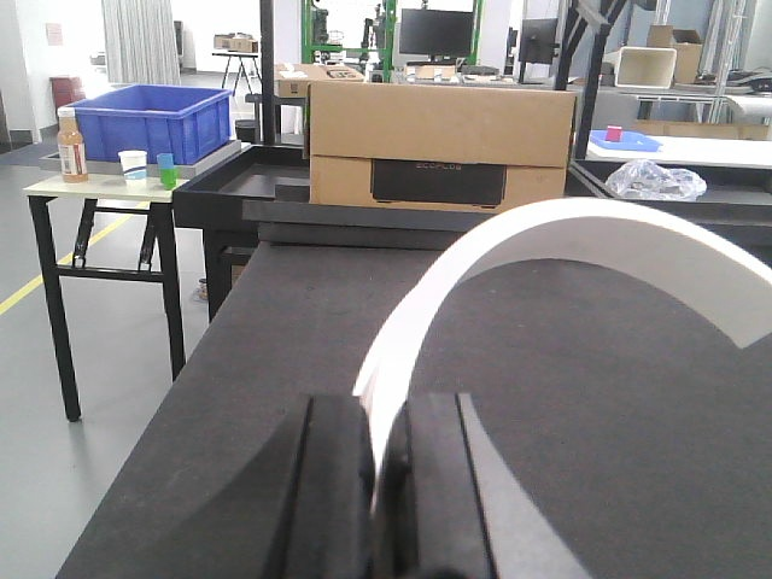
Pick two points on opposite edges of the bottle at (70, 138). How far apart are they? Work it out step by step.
True size ≈ 19.8 cm
Edges: (67, 106), (74, 181)
Size in the image = √((74 − 67)² + (181 − 106)²) = 75 px
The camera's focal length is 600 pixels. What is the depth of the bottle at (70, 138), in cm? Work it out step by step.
Depth = focal length × true size ÷ size in the image = 600 × 19.8 ÷ 75 = 158.4 cm
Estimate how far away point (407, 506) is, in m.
0.077
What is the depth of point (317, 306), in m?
0.883
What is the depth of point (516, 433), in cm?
62.0
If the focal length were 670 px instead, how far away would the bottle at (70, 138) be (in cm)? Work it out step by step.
Depth = focal length × true size ÷ size in the image = 670 × 19.8 ÷ 75 = 176.9 cm
